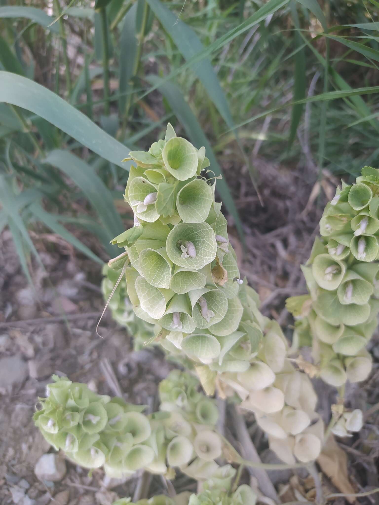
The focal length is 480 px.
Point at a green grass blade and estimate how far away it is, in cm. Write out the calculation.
Pixel: (198, 142)
Edges: (156, 77), (242, 239)
Size in pixels = √((242 - 156)² + (239 - 77)²) = 183 px
Real size ≈ 17.7 cm
Distance = focal length · real size / size in pixels = 480 · 17.7 / 183 = 46.4 cm
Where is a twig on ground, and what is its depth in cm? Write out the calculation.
Pixel: (110, 376)
Edges: (102, 359), (121, 397)
Size in pixels = √((121 - 102)² + (397 - 359)²) = 42 px
Real size ≈ 4.6 cm
Distance = focal length · real size / size in pixels = 480 · 4.6 / 42 = 52.6 cm
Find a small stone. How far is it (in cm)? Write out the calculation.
Pixel: (50, 468)
Edges: (34, 468), (65, 467)
Size in pixels = √((65 - 34)² + (468 - 467)²) = 31 px
Real size ≈ 2.8 cm
Distance = focal length · real size / size in pixels = 480 · 2.8 / 31 = 43.4 cm
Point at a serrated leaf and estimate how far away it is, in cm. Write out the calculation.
Pixel: (165, 199)
Edges: (164, 217), (166, 183)
Size in pixels = √((166 - 164)² + (217 - 183)²) = 34 px
Real size ≈ 1.9 cm
Distance = focal length · real size / size in pixels = 480 · 1.9 / 34 = 26.8 cm
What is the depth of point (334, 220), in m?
0.326
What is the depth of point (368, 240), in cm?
32.1
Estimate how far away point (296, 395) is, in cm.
36.9
